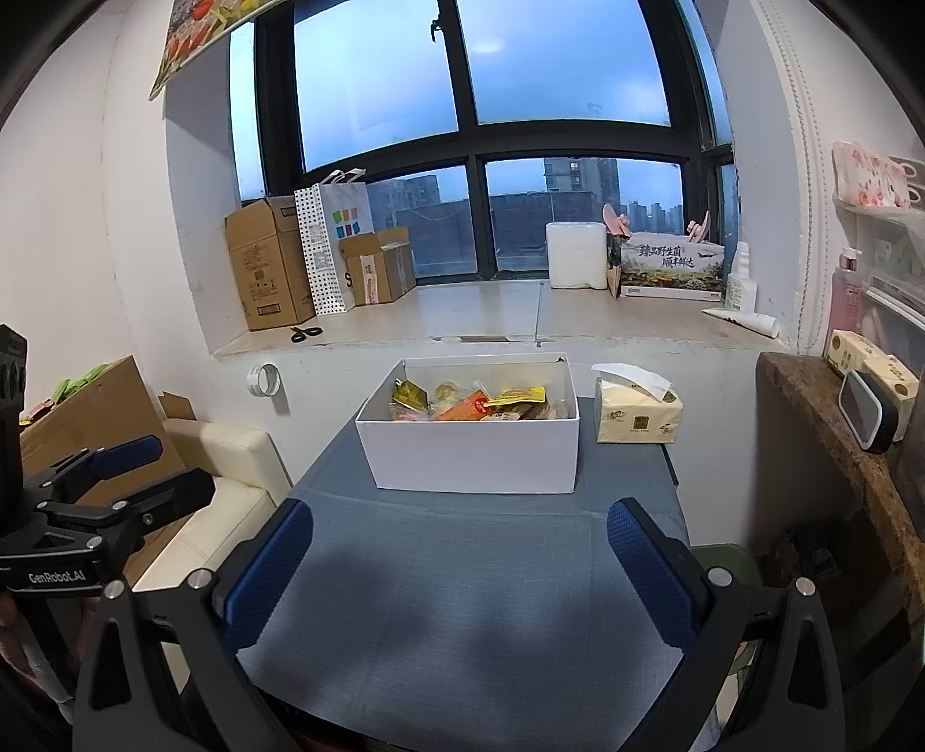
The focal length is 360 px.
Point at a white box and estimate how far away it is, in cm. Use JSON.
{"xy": [448, 455], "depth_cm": 44.6}
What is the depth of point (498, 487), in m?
0.462
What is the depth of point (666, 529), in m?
0.362
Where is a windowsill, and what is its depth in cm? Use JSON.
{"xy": [512, 309], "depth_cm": 78.9}
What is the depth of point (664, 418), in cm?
47.2
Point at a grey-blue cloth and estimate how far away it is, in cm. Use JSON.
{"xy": [467, 622], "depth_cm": 30.7}
